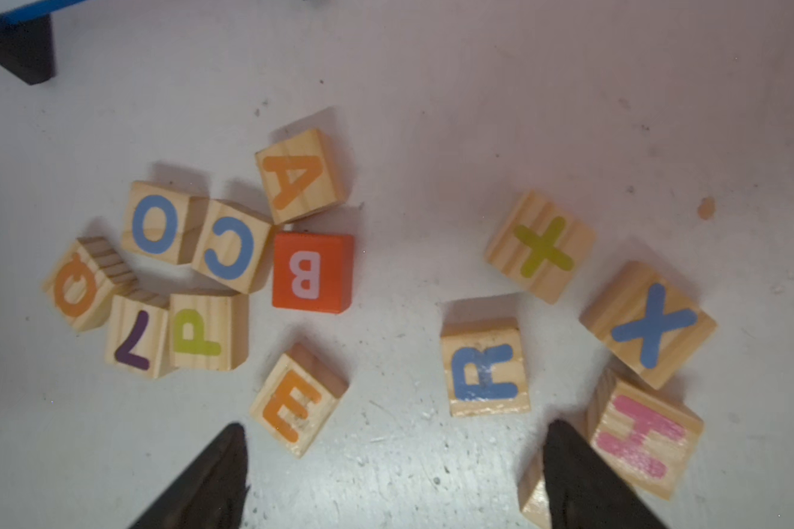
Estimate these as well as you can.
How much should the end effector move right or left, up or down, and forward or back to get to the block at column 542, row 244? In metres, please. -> 0.050 m to the right, 0.012 m up and 0.067 m forward
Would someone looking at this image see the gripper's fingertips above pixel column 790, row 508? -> yes
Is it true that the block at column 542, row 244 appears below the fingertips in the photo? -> no
